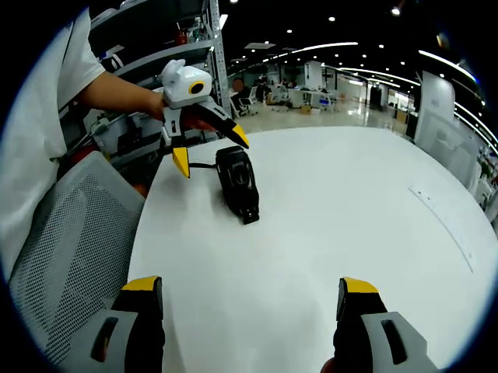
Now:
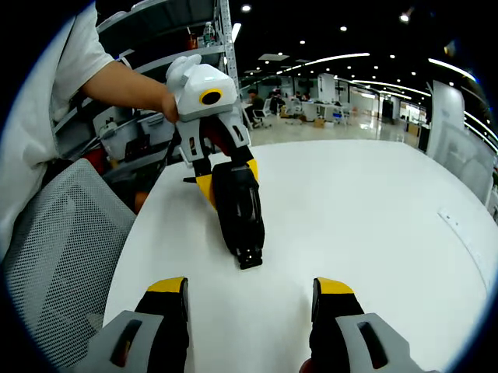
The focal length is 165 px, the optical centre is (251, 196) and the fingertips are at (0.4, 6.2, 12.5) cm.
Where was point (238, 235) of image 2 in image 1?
[241, 200]
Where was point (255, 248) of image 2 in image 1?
[253, 208]
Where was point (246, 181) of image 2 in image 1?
[243, 159]
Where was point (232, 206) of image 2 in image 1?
[234, 177]
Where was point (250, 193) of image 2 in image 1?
[247, 168]
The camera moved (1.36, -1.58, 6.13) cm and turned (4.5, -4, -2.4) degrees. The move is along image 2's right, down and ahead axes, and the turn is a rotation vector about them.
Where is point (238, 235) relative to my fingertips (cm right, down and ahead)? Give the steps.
Same point in image 1: (241, 200)
Lens distortion: small
Corrected for the turn = (241, 200) rotated by (-4.5, 4, 2.4) degrees = (252, 213)
Shift in y = 213 − 235 = -22 px
Pixels from centre = 213 − 196 = 17 px
Depth = (focal length × move down − pixels from centre × move ahead) / shift = (165 × (-1.58) − 17 × 6.13) / (-22) = (-260.7 − 104.21) / (-22) = -364.91 / (-22) = 16.6 cm
Right of the camera ≈ -1.4 cm
Down from the camera ≈ 4.1 cm
Offset = (right, down, depth) − fingertips = (-1.4, 4.1, 16.6) − (0.4, 6.2, 12.5) = (-1.8, -2.1, 4.1) cm
Between the fingers? no
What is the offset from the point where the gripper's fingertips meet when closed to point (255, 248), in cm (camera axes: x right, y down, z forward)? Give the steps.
Same point in image 1: (253, 208)
Lens distortion: too large to triangulate
Depth ≈ 17.0 cm
Right of the camera ≈ 0.4 cm
Down from the camera ≈ 5.6 cm
Offset = (right, down, depth) − fingertips = (0.4, 5.6, 17.0) − (0.4, 6.2, 12.5) = (0.0, -0.6, 4.5) cm
Between the fingers? no
